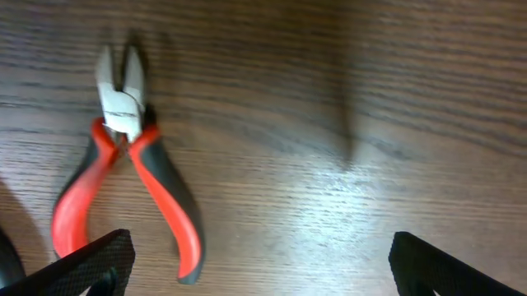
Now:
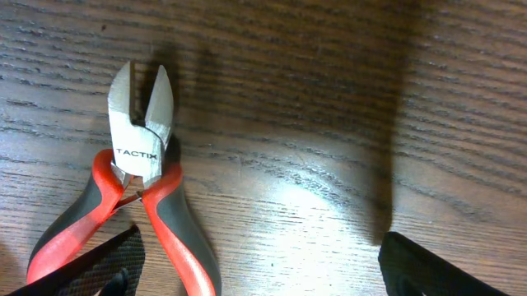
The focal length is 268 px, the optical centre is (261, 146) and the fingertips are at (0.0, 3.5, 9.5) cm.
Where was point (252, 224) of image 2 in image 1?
[224, 173]
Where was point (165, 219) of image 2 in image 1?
[149, 168]
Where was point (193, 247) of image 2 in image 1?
[173, 191]
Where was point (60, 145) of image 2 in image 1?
[62, 115]
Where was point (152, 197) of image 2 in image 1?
[137, 148]
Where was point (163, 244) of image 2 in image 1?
[151, 191]
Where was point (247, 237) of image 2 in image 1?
[223, 186]
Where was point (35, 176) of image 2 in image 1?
[44, 143]
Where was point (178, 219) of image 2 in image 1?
[158, 166]
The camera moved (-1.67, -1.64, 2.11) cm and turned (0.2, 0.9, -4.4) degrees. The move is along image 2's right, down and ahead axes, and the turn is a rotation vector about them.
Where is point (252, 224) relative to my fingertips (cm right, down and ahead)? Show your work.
Same point in image 1: (224, 173)
Lens distortion: small
With the camera's turn undone = (224, 173) rotated by (-0.2, -0.9, 4.4) degrees = (218, 171)
Parallax in y = 171 - 224 = -53 px
Pixels from centre = 171 - 146 = 25 px
Depth = (focal length · move down - pixels from centre · move ahead) / parallax = (268 · (-1.64) - 25 · 2.11) / (-53) = (-439.52 - 52.75) / (-53) = -492.27 / (-53) = 9.3 cm
Right of the camera = (x - centre x) · depth / focal length = (252 - 261) · 9.3 / 268 = -0.3 cm
Down from the camera = (y - centre y) · depth / focal length = (224 - 146) · 9.3 / 268 = 2.7 cm
From the fingertips = (right, down, depth) - fingertips = (-0.3, 2.7, 9.3) - (0.0, 3.5, 9.5) = (-0.3, -0.8, -0.2) cm
Between the fingers? yes
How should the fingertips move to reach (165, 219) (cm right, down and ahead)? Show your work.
Same point in image 1: (149, 168)
Lens distortion: small
With the camera's turn undone = (149, 168) rotated by (-0.2, -0.9, 4.4) degrees = (143, 160)
Parallax in y = 160 - 219 = -59 px
Pixels from centre = 160 - 146 = 14 px
Depth = (focal length · move down - pixels from centre · move ahead) / parallax = (268 · (-1.64) - 14 · 2.11) / (-59) = (-439.52 - 29.54) / (-59) = -469.06 / (-59) = 8.0 cm
Right of the camera = (x - centre x) · depth / focal length = (165 - 261) · 8.0 / 268 = -2.9 cm
Down from the camera = (y - centre y) · depth / focal length = (219 - 146) · 8.0 / 268 = 2.2 cm
From the fingertips = (right, down, depth) - fingertips = (-2.9, 2.2, 8.0) - (0.0, 3.5, 9.5) = (-2.9, -1.3, -1.5) cm
Between the fingers? maybe
